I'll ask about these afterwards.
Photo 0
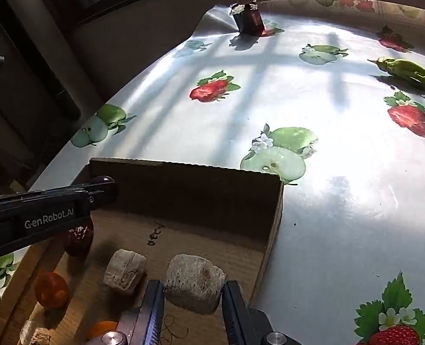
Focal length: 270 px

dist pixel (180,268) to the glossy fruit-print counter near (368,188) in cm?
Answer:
16.9
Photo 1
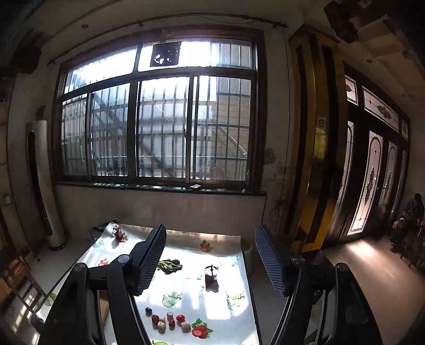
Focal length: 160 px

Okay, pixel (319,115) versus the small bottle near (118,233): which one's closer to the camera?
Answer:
small bottle near (118,233)
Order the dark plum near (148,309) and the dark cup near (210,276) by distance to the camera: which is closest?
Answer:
dark plum
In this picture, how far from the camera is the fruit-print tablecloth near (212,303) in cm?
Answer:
52.8
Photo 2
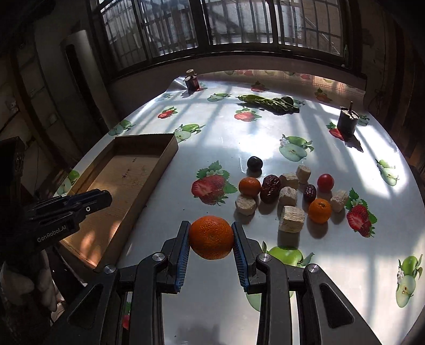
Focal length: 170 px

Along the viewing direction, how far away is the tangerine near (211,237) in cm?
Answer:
9.8
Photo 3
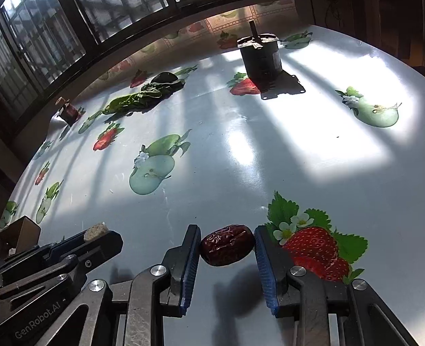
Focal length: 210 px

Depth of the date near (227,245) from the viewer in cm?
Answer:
10.8
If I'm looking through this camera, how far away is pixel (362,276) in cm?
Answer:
9.2
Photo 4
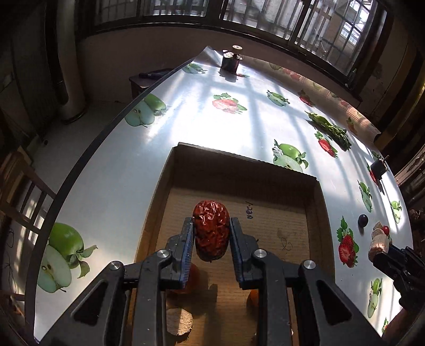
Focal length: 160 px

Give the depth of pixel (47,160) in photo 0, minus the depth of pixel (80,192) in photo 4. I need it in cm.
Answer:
165.9
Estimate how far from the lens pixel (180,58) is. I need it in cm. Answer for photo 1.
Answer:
128.7
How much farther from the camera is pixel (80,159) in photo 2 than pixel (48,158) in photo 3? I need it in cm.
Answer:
115.7
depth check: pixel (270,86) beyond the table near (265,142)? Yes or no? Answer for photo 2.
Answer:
yes
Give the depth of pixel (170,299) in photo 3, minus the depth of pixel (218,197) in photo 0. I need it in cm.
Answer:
-14.6
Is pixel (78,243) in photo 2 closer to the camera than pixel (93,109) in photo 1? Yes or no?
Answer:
yes
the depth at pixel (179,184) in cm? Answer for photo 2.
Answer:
28.4
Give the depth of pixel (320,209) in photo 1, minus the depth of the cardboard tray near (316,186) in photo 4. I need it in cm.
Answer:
101.2
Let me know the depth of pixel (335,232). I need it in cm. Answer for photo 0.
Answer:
17.7
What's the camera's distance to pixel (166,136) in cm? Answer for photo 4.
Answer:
23.6
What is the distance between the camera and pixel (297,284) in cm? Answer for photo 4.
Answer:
6.2
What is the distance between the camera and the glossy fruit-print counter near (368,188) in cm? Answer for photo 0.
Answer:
19.4
